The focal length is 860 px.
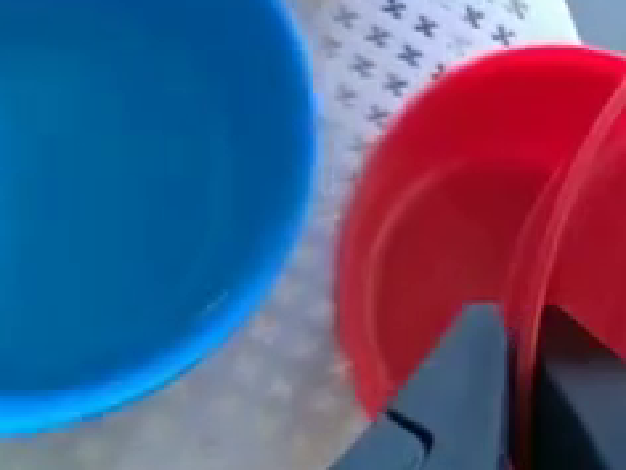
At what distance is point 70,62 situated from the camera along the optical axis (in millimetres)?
211

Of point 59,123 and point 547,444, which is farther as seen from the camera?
point 59,123

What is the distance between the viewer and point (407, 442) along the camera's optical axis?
6.9 cm

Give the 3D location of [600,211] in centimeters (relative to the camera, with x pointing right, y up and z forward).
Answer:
(4.6, 0.4, 13.2)

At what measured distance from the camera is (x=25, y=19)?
20.3 cm

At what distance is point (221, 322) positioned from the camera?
167 millimetres

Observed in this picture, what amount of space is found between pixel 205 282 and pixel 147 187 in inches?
1.12

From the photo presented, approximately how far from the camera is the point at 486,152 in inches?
8.60

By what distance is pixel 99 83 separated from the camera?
8.38 inches

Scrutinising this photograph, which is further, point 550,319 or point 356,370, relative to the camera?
point 356,370

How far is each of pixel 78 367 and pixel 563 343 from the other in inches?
5.41

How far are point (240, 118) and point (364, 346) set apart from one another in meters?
0.061

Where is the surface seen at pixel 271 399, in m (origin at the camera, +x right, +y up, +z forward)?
(-0.009, -0.041, 0.221)

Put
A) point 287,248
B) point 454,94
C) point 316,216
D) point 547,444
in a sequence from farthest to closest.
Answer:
point 316,216, point 454,94, point 287,248, point 547,444

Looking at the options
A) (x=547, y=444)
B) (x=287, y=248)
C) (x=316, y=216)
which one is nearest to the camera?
(x=547, y=444)

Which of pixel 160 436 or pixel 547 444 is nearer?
pixel 547 444

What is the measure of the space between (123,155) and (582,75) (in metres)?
0.113

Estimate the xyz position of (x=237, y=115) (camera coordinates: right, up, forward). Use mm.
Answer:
(-16, 27, 200)

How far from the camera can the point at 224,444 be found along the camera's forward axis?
0.217 metres

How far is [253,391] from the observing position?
22.1 cm

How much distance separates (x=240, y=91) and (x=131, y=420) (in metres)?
0.082

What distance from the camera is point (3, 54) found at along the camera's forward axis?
208 mm

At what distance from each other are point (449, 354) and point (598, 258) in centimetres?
5.7
